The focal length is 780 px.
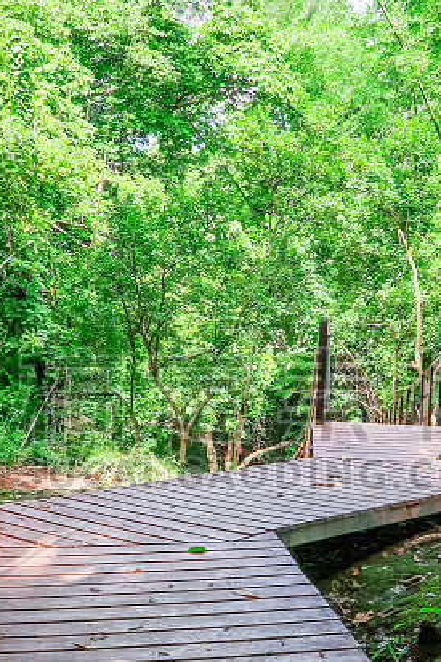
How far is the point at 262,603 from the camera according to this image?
10.9 feet

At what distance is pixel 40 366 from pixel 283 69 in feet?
24.1

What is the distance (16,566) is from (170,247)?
8.32 m

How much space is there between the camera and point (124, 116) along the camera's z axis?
14919mm

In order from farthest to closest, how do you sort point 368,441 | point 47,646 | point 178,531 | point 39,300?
1. point 39,300
2. point 368,441
3. point 178,531
4. point 47,646

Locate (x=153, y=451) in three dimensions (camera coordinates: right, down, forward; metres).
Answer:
(-1.21, 2.17, 13.95)

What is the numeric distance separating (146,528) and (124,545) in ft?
1.24

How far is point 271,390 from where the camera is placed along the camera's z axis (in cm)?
1481

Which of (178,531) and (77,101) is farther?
(77,101)

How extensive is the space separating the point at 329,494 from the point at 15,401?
7.98 metres

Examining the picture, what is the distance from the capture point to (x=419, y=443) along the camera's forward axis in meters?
7.79

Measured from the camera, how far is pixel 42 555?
4.08m

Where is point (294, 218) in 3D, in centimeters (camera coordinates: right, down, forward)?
(124, -183, 1328)

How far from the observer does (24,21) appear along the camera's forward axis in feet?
36.5

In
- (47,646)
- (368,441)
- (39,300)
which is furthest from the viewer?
(39,300)

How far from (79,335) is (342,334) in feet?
17.5

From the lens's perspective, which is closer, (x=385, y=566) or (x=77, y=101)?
(x=385, y=566)

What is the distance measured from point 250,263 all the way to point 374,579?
8.32 metres

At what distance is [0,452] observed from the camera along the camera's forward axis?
993 cm

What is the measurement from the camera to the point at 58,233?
12.4m

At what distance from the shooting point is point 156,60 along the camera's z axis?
14.4 m

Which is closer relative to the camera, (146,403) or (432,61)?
(146,403)

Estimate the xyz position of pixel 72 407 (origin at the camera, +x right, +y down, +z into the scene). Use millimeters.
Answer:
(-2398, 1275, 12810)
